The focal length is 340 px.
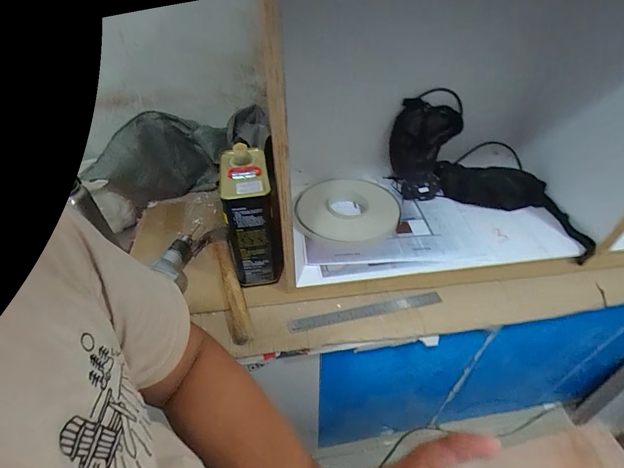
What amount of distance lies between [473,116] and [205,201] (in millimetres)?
791

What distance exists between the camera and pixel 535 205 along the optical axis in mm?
898

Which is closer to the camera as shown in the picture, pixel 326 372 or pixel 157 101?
pixel 326 372

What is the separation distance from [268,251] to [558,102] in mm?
782

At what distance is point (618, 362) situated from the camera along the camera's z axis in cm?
110.4

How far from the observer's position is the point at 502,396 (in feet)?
4.247

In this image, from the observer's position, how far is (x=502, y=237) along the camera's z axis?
829 mm

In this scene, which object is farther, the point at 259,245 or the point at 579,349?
the point at 579,349

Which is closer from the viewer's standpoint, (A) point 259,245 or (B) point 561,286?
(A) point 259,245

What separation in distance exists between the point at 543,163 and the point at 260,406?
1074 mm

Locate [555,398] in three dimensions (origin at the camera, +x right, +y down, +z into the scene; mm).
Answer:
(968, 657, 1334)

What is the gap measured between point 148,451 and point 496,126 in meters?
1.053

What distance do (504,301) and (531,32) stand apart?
0.513m

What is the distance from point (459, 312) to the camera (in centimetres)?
71.1

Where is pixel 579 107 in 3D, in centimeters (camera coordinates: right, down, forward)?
(64.7, -30.6, 81.0)

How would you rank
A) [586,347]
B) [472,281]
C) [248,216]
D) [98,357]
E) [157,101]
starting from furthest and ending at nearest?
[586,347] → [157,101] → [472,281] → [248,216] → [98,357]

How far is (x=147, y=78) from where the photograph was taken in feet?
2.895

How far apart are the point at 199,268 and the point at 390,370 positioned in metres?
0.528

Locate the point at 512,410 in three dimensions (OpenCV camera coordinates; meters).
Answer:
(0.790, 0.696, 1.319)

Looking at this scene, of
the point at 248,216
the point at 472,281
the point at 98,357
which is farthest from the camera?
the point at 472,281

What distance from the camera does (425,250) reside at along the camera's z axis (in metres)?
0.792

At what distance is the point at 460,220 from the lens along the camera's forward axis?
855 millimetres

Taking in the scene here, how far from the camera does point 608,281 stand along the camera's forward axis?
2.503 feet
